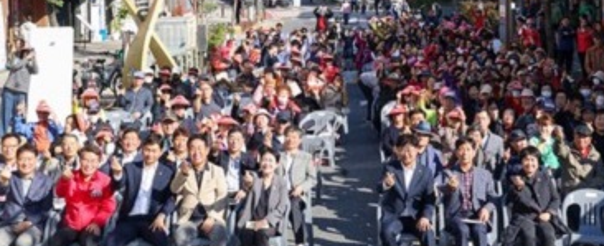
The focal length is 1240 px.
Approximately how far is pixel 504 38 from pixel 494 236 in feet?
69.3

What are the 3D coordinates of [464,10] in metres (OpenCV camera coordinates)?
(5.98, -4.13, 45.28)

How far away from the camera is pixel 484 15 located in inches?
1548

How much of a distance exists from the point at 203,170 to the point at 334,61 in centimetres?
1495

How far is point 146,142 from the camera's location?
36.0ft

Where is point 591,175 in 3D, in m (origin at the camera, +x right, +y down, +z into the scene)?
(2.74, 0.50, 11.65)

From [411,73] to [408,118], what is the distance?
489 centimetres

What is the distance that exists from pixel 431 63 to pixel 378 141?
9.19 ft

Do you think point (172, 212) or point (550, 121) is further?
point (550, 121)

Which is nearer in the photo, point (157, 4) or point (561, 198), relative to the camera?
point (561, 198)

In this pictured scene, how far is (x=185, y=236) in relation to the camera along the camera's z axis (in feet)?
34.4

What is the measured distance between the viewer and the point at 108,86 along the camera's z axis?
86.6ft

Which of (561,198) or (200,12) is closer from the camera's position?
(561,198)

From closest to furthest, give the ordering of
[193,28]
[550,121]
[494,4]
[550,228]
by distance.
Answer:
[550,228] < [550,121] < [193,28] < [494,4]

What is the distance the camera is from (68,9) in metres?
43.9

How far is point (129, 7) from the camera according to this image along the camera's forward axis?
24674 mm

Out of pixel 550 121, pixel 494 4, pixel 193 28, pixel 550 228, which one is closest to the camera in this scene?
pixel 550 228

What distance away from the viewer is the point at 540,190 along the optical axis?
10.6 m

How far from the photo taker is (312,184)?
12122mm

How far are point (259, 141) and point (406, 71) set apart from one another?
6.88 meters

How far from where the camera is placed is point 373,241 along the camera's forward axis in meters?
12.2

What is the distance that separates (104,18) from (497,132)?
36.8 m

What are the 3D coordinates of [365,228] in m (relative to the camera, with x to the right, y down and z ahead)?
(0.66, 1.10, 12.89)
